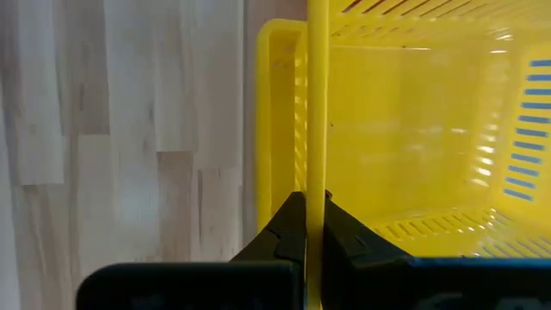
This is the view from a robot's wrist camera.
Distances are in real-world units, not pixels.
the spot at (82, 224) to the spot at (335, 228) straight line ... 32 cm
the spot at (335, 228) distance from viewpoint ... 8 cm
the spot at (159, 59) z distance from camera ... 30 cm
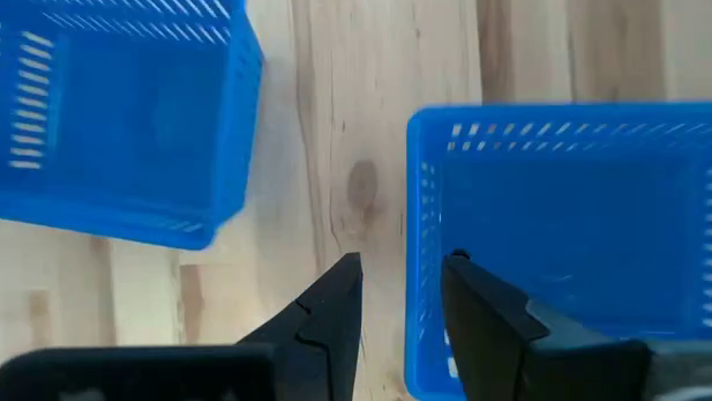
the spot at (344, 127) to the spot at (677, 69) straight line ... 17 cm
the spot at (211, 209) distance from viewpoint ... 16 cm
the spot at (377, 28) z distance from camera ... 20 cm
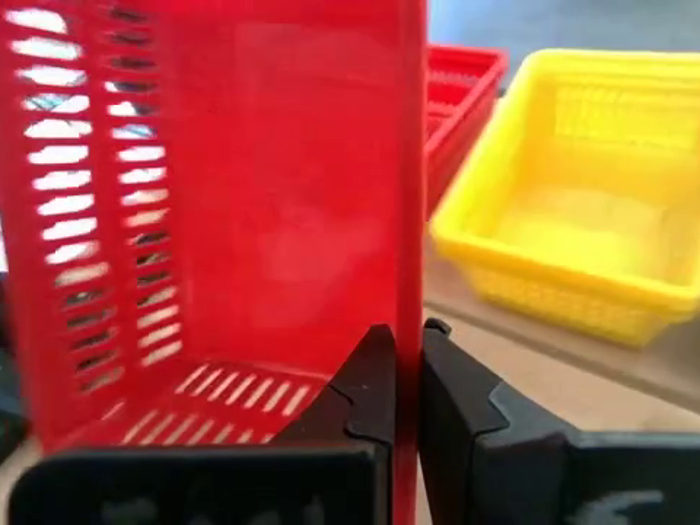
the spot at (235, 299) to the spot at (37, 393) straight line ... 7 cm
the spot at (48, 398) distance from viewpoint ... 14 cm
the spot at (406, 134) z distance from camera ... 8 cm
